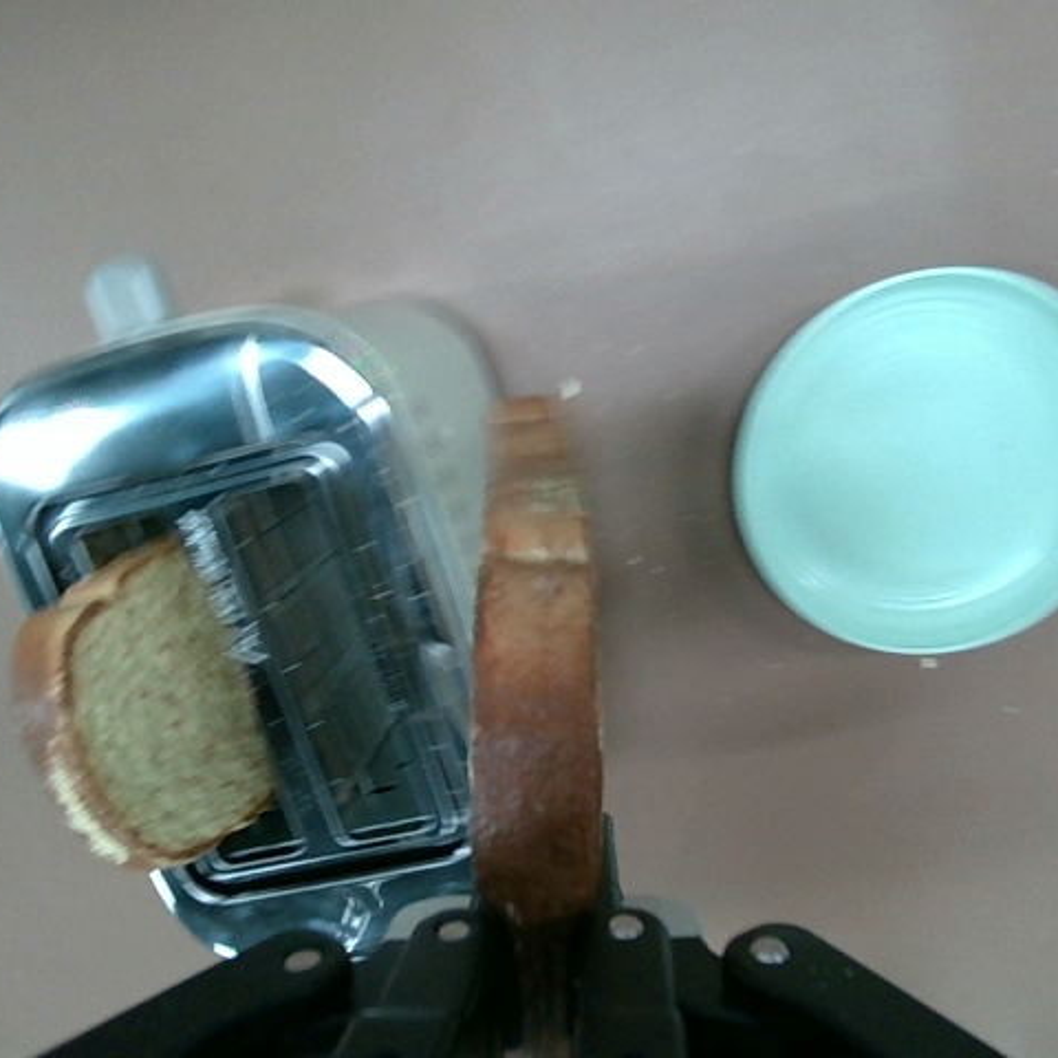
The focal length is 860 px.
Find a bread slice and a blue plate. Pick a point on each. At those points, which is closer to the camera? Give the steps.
Bread slice: pixel (139, 717), depth ≈ 28.1 cm
Blue plate: pixel (942, 446), depth ≈ 44.4 cm
Compare the depths: 28.1 < 44.4
Closer: bread slice
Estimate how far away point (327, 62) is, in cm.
41.0
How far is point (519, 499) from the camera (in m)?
0.15
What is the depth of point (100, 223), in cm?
43.6
